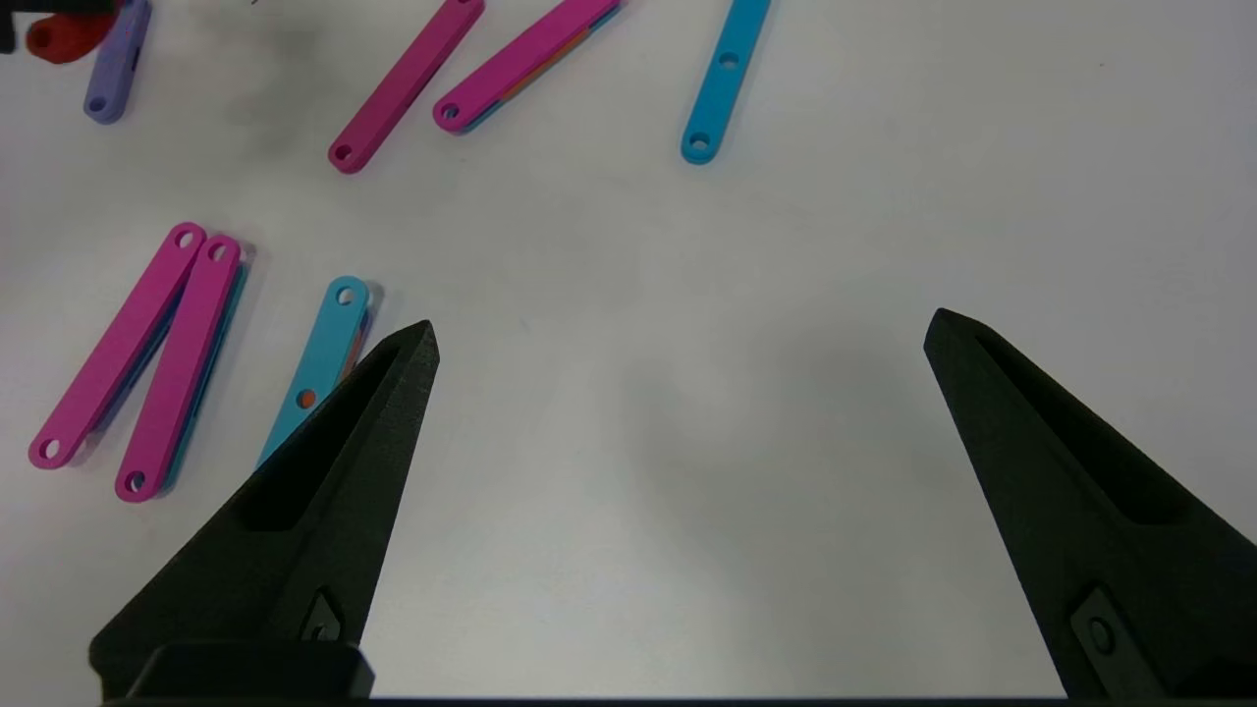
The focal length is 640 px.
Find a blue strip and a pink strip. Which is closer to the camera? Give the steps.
Blue strip: at (735, 47), depth ~ 32.3 cm
Pink strip: at (81, 408), depth ~ 29.0 cm
Depths: 29.0 < 32.3
Closer to the camera: pink strip
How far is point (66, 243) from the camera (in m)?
0.332
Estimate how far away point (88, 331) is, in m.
0.315
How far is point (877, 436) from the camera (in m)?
0.267
